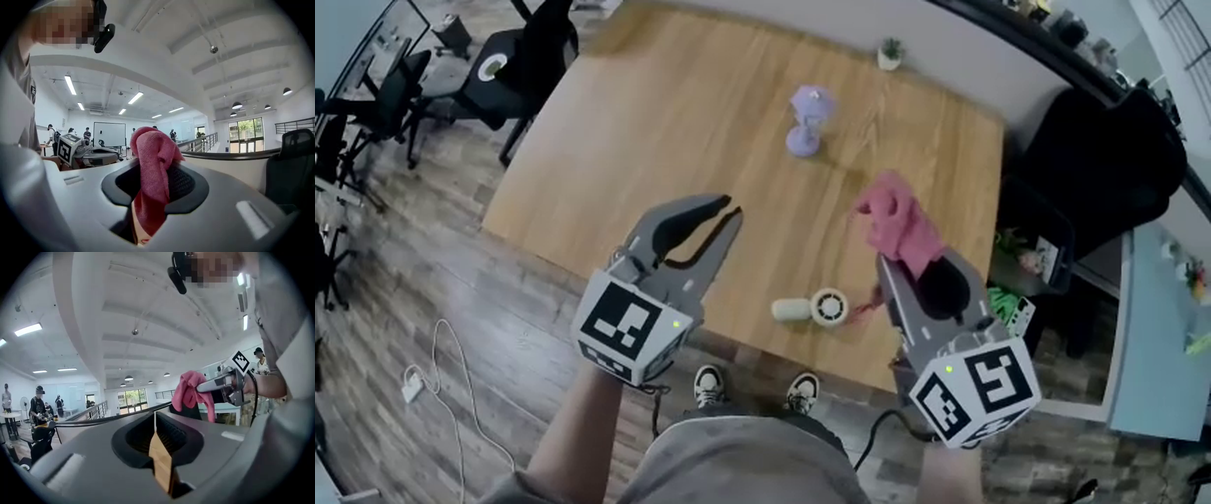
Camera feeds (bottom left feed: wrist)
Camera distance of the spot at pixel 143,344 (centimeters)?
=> roughly 368.2 centimeters
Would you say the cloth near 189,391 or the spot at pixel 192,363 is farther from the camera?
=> the spot at pixel 192,363
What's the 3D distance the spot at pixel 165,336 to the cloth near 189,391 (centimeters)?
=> roughly 398.9 centimeters
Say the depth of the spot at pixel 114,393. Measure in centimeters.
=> roughly 583.4 centimeters
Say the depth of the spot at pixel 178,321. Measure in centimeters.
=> roughly 253.8 centimeters
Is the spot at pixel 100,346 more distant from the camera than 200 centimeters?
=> yes
